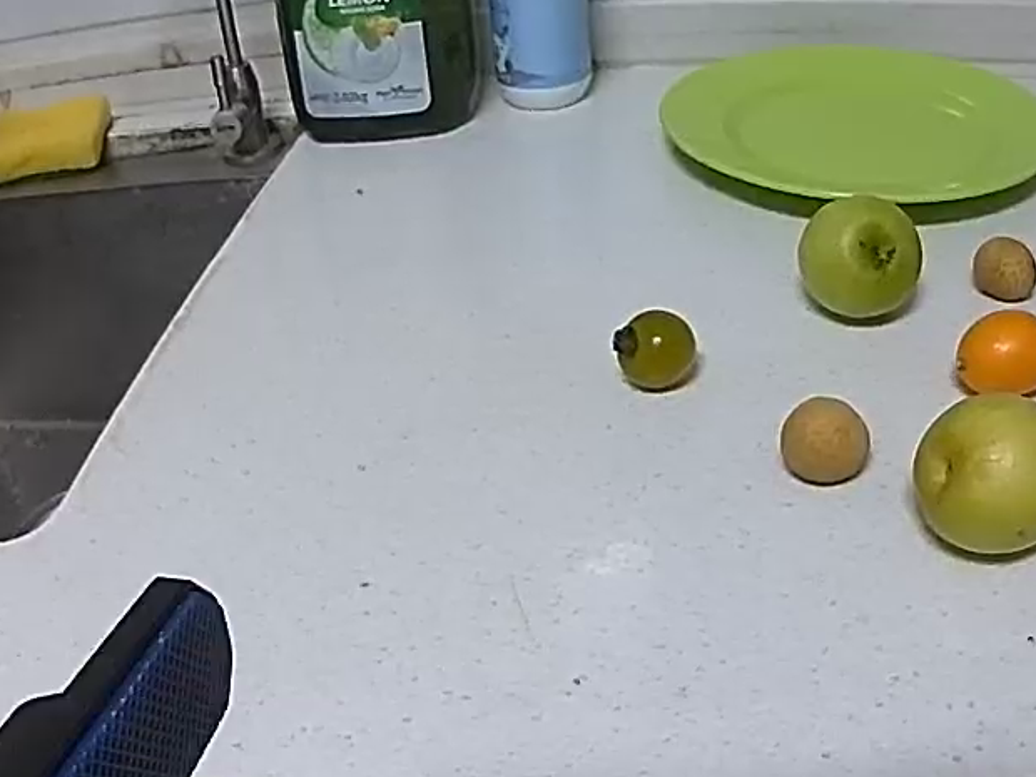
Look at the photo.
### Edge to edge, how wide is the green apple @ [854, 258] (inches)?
2.0 inches

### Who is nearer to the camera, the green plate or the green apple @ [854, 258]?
the green apple

